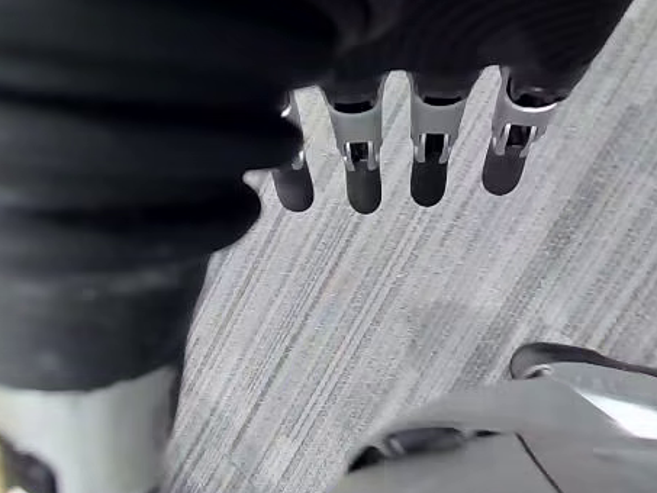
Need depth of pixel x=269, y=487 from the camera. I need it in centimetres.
55.5 cm
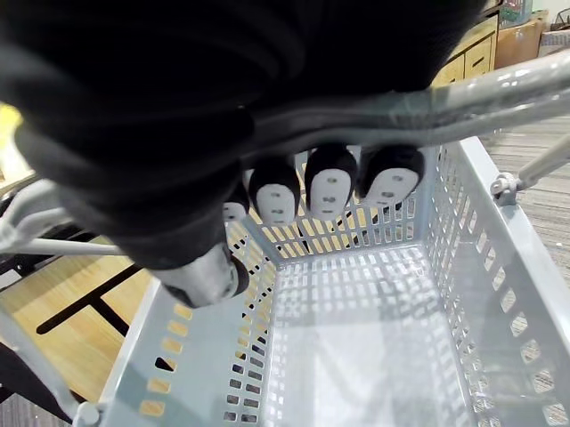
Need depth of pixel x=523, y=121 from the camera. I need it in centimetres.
6.9 cm
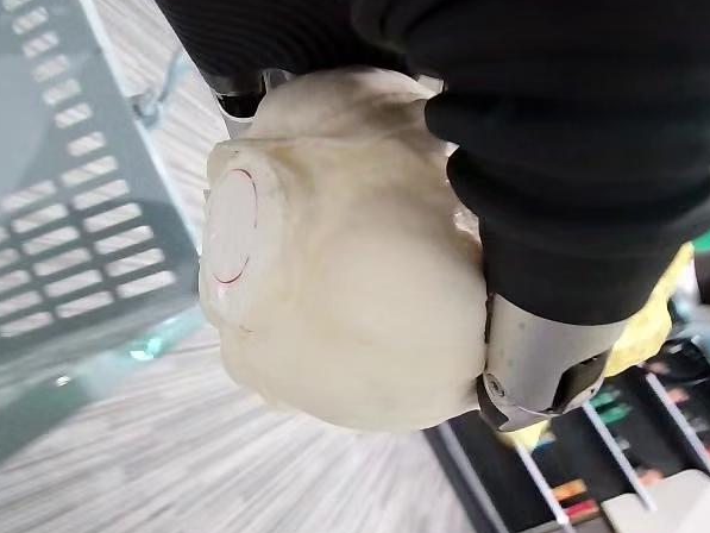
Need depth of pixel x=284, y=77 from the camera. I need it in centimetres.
11.1 cm
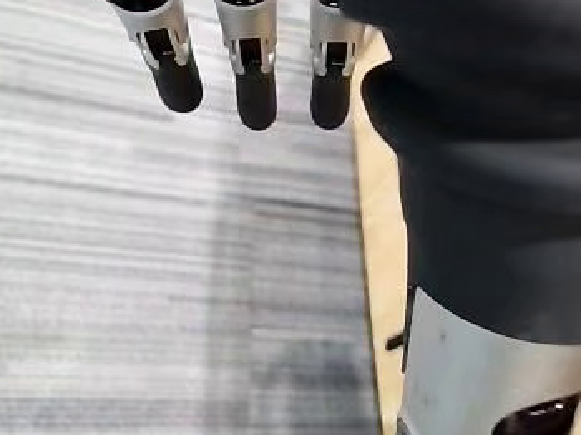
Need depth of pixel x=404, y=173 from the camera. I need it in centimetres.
10.7 cm
